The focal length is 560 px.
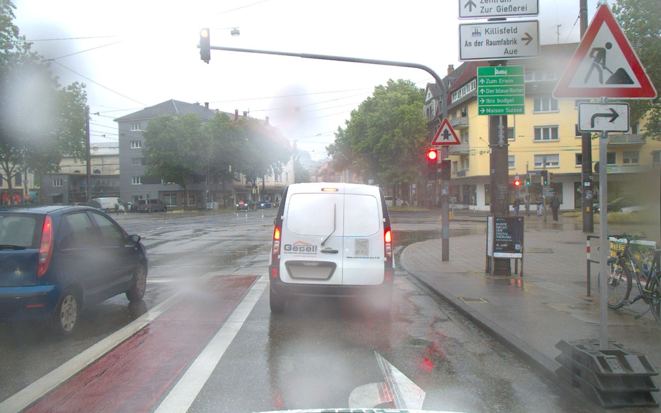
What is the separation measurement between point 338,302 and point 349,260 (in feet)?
1.98

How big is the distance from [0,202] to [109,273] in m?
1.72

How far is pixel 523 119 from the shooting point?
39.6 feet

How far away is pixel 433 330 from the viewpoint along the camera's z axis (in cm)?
722

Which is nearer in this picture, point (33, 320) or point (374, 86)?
point (33, 320)

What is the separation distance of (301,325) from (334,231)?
1.25 m

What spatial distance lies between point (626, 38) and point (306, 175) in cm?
413

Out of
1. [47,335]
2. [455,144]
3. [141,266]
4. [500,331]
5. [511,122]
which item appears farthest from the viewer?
[455,144]

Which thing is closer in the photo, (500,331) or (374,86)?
(500,331)

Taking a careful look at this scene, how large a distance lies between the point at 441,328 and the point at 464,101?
655cm

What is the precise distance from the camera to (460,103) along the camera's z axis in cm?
1241

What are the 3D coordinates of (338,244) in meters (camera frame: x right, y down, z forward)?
(0.04, 0.52, 7.42)

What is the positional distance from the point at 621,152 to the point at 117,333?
5732cm

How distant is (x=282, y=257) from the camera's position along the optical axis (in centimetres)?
741

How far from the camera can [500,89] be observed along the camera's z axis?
474 inches

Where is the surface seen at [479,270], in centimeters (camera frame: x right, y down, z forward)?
(325, 146, 1259)

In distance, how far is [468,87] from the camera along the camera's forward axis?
12.3 m

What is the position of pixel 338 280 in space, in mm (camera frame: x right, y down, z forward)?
(31, 977, 7366)

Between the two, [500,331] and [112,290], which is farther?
[112,290]

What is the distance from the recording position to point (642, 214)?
3418cm

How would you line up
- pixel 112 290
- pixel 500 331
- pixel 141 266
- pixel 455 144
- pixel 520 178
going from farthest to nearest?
pixel 520 178
pixel 455 144
pixel 141 266
pixel 112 290
pixel 500 331

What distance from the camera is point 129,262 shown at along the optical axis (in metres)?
7.94

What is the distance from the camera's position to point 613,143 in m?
54.8
